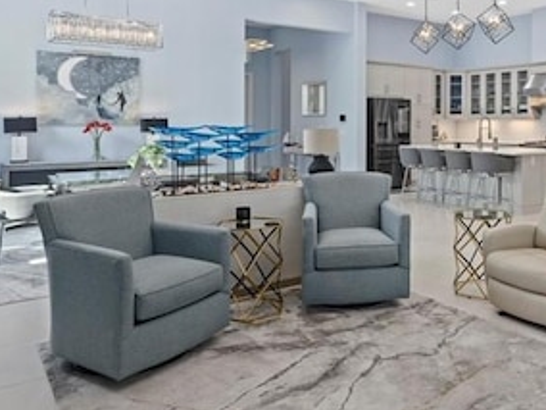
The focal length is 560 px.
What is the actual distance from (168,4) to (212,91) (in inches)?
54.8

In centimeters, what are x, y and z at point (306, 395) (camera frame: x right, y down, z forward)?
(19, 91, 292)

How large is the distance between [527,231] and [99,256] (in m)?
2.72

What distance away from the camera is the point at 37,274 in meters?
5.54

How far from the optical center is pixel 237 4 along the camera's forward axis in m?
8.89

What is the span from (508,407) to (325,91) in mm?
8502

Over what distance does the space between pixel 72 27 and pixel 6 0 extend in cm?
178

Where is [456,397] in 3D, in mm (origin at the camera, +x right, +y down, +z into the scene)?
(896, 925, 2741)

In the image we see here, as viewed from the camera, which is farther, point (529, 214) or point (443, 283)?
point (529, 214)

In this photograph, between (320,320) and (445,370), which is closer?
(445,370)

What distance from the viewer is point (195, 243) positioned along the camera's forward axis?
3744 millimetres

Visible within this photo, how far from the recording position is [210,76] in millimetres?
8786

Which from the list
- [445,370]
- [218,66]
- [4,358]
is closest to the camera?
[445,370]

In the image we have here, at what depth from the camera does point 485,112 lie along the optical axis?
1063 centimetres

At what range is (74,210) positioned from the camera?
11.6ft

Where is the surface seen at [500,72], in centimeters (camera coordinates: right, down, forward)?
(444, -257, 1020)

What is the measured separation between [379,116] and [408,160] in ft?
4.75

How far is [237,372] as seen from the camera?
324cm

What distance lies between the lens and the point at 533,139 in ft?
33.0

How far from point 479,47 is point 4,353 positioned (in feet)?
32.8

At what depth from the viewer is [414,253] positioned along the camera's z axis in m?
5.61

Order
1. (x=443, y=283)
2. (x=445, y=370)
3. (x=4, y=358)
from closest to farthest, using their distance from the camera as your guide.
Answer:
(x=445, y=370) < (x=4, y=358) < (x=443, y=283)

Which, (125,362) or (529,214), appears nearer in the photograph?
(125,362)
